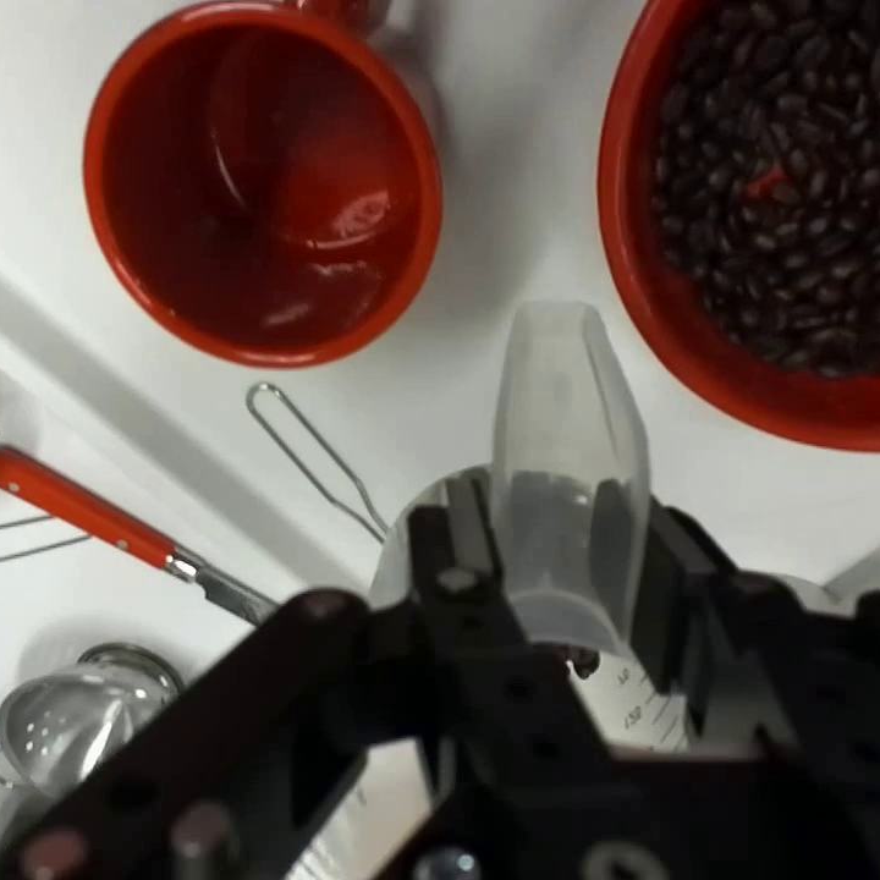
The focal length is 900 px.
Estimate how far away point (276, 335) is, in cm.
24.8
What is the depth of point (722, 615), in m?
0.117
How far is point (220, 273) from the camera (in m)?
0.266
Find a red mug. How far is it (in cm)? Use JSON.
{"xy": [259, 154], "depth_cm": 28.4}
